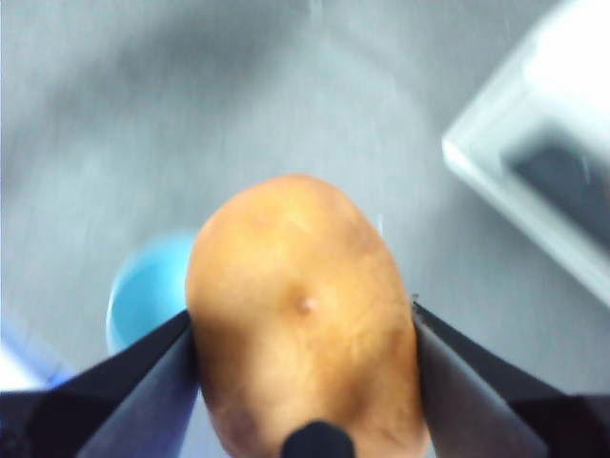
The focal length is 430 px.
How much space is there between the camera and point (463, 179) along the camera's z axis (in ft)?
1.297

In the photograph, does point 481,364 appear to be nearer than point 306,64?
Yes

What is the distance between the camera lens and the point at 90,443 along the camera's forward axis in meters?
0.068

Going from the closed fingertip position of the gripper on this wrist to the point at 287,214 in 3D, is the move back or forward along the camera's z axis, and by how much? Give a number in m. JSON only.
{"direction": "back", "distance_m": 0.030}

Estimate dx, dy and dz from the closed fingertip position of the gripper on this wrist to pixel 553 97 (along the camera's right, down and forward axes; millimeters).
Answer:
(128, -95, 97)

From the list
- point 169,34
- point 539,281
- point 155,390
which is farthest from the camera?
point 169,34

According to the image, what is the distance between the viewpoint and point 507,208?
15.45 inches

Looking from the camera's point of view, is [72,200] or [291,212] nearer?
[291,212]

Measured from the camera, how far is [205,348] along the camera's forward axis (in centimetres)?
10.4

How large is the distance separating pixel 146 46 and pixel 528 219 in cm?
38.6

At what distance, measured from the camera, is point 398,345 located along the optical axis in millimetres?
103

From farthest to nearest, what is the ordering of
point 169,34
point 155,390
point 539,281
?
point 169,34, point 539,281, point 155,390

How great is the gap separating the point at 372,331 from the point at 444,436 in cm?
3.2

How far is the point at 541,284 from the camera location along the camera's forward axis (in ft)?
1.261

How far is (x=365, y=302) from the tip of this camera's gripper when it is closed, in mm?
39

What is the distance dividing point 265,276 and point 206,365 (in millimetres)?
28

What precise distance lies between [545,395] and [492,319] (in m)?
0.327

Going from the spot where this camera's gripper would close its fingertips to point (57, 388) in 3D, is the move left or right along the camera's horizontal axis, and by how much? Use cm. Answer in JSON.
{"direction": "left", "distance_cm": 4.6}

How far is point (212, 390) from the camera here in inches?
4.01

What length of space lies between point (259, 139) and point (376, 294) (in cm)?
32.4

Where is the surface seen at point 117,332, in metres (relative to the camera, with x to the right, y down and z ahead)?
(-0.152, 0.082, 0.336)

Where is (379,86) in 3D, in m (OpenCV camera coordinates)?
(0.063, -0.133, 0.406)

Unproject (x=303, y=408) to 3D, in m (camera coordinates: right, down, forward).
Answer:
(-0.002, 0.037, 0.088)

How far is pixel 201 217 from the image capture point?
15.61 inches

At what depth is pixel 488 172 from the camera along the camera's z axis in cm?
35.4
